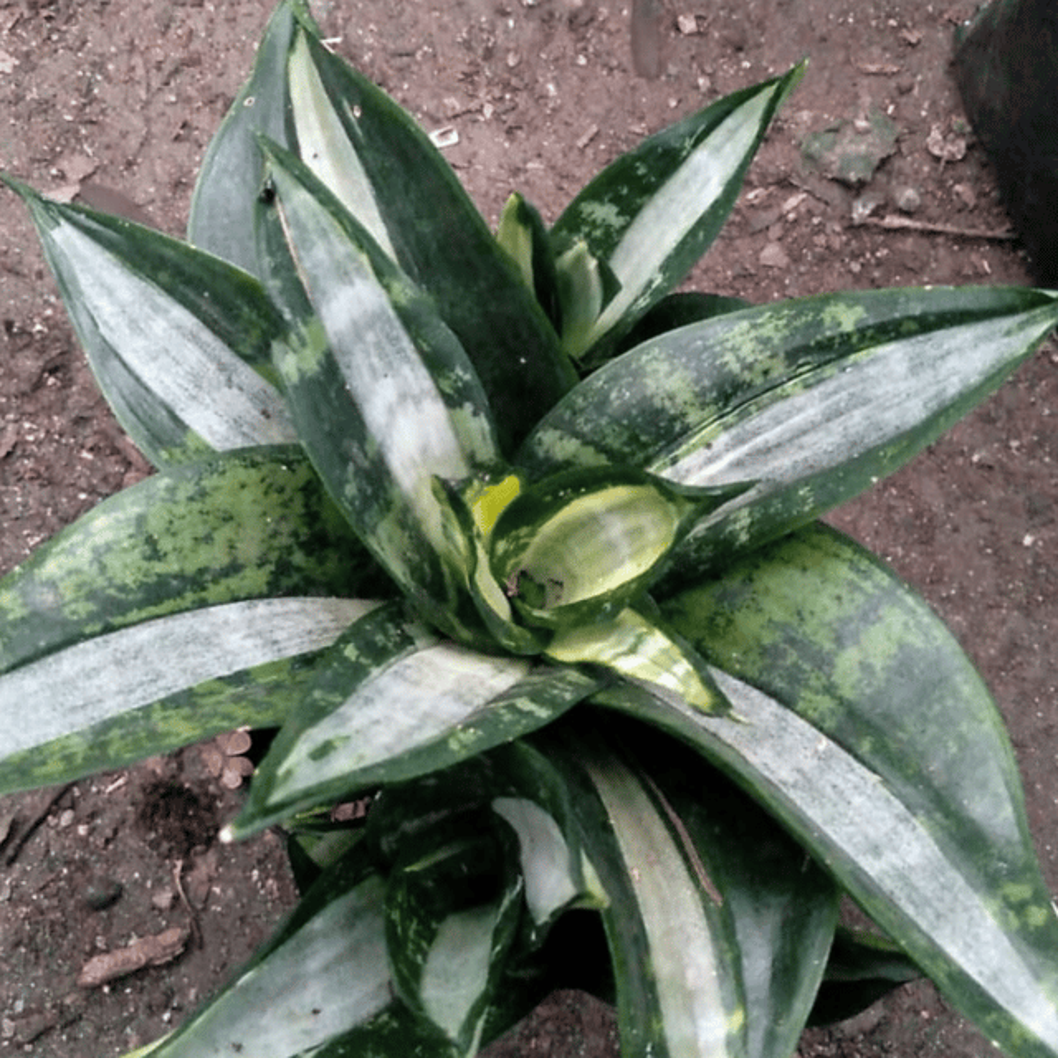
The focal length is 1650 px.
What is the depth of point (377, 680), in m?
0.311
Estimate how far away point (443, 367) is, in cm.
33.3
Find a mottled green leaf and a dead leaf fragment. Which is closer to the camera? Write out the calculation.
Mottled green leaf: pixel (377, 390), depth ≈ 32.7 cm
Dead leaf fragment: pixel (134, 957), depth ≈ 50.9 cm
Compare the depths: 32.7 < 50.9
Closer to the camera: mottled green leaf
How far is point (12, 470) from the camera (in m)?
0.554
